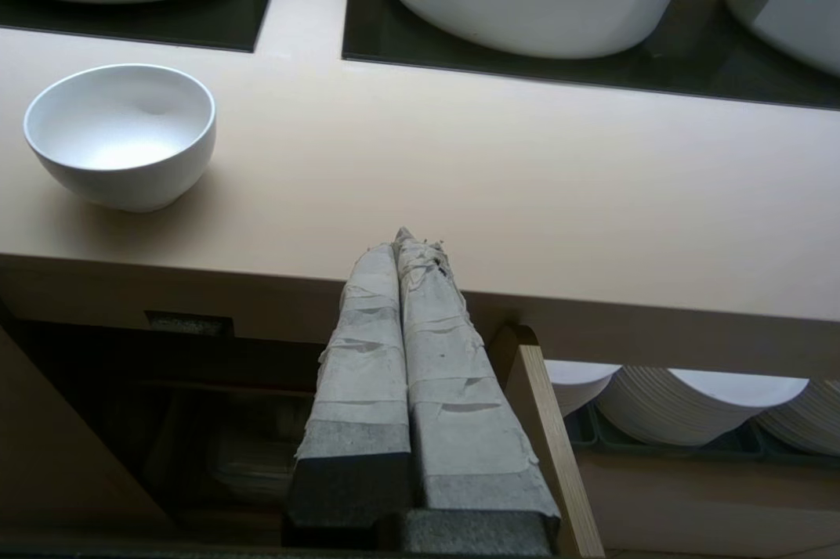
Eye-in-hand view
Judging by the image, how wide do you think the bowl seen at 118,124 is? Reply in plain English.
Somewhere near 4.3 inches.
